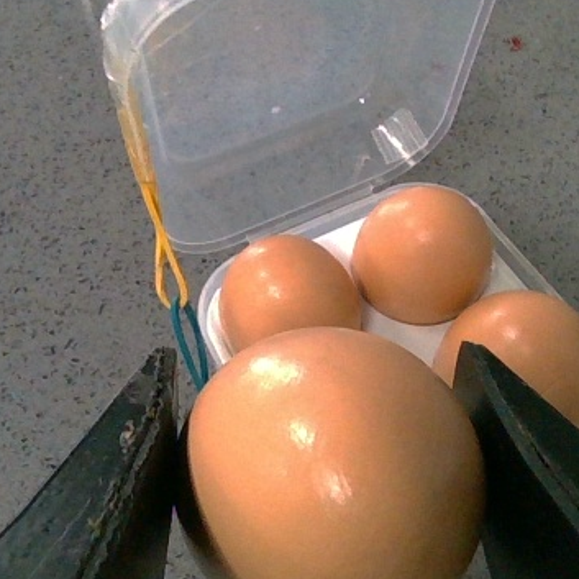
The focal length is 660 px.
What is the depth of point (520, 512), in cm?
7.5
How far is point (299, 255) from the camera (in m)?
0.188
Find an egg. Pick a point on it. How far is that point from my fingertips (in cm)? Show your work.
Where the fingertips would meet: at (300, 370), depth ~ 10.0 cm
Egg: at (337, 492), depth ~ 7.3 cm
Forward = object depth - fingertip depth = 7.3 - 10.0 = -2.7 cm
Right of the fingertips ~ 0.2 cm
Down from the fingertips ~ 0.8 cm
Distance = sqrt(forward**2 + right**2 + down**2) = sqrt((-2.7)**2 + 0.2**2 + 0.8**2) = 2.8 cm
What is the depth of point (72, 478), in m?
0.072
